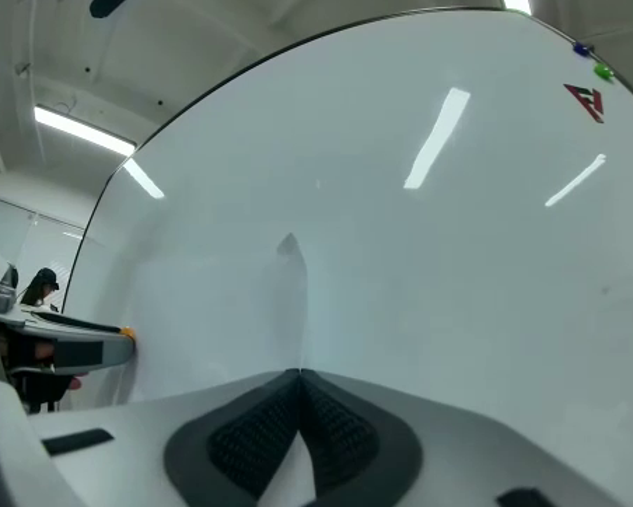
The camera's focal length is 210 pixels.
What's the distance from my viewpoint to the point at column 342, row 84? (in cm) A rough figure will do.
20 centimeters, roughly.
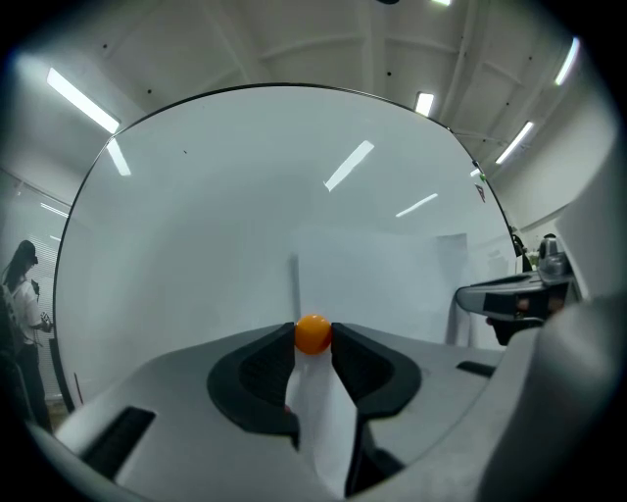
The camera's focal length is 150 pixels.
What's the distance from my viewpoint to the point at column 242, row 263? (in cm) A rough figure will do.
12 centimeters, roughly.
